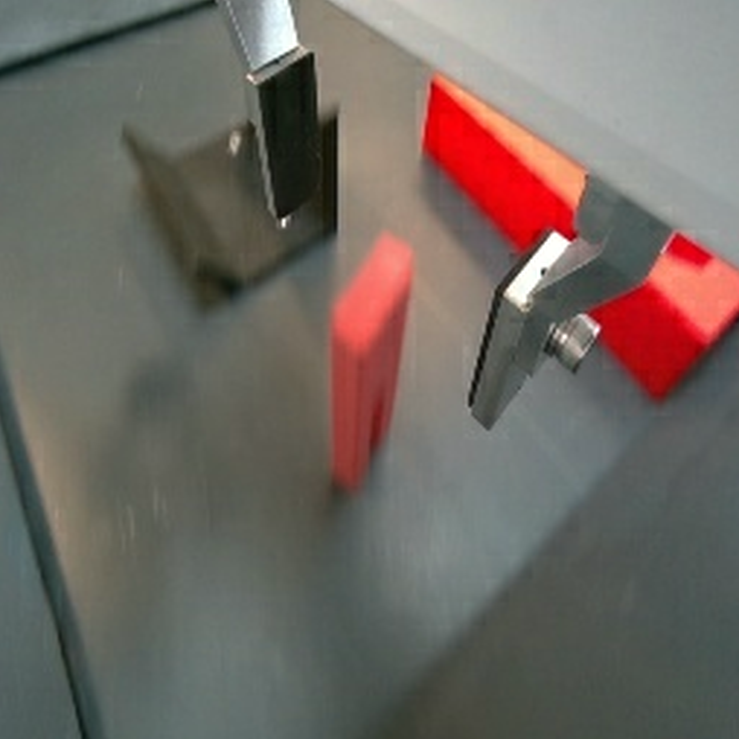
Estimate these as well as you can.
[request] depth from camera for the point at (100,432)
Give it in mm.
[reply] 257 millimetres.
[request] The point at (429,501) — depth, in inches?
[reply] 9.9 inches.
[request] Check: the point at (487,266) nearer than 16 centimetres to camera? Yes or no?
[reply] No.
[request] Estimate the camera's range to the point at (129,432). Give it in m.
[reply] 0.258 metres.
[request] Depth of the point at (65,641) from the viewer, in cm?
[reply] 21.1 centimetres.
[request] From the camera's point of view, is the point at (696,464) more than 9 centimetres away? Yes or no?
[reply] Yes.
